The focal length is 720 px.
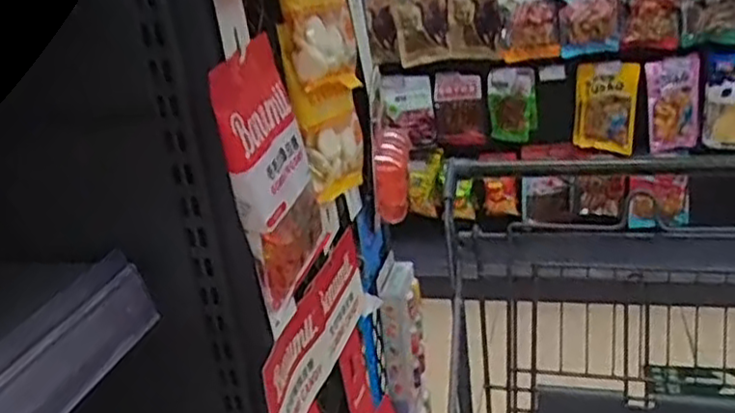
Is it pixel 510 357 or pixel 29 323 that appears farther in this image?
pixel 510 357

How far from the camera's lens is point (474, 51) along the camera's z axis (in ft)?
7.556

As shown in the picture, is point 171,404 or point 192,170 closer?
point 192,170

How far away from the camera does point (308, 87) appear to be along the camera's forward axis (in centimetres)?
59.4

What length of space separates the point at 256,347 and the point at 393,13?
1.812m

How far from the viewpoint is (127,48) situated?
49.3cm

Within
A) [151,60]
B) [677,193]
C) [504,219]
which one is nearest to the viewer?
[151,60]

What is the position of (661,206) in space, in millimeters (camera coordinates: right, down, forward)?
(989, 2, 2431)

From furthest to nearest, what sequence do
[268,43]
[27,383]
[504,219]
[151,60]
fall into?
[504,219] → [268,43] → [151,60] → [27,383]

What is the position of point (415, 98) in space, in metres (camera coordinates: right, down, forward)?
(0.158, -0.357, 2.394)

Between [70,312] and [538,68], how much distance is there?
2.009 m

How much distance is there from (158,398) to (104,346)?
0.139m

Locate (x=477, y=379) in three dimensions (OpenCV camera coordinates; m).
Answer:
(0.154, 0.242, 1.007)

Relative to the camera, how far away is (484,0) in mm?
2172

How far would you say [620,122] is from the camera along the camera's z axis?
2.379m

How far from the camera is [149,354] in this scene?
0.589 m

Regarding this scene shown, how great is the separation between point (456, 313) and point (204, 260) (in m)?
0.512

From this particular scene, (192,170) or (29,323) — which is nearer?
(29,323)

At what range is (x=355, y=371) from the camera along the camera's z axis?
78.3 cm

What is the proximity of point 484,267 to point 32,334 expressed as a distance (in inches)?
27.31

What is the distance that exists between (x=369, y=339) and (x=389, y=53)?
1.624 meters

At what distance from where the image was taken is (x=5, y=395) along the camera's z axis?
40.3 centimetres

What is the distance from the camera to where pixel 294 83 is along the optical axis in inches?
23.60
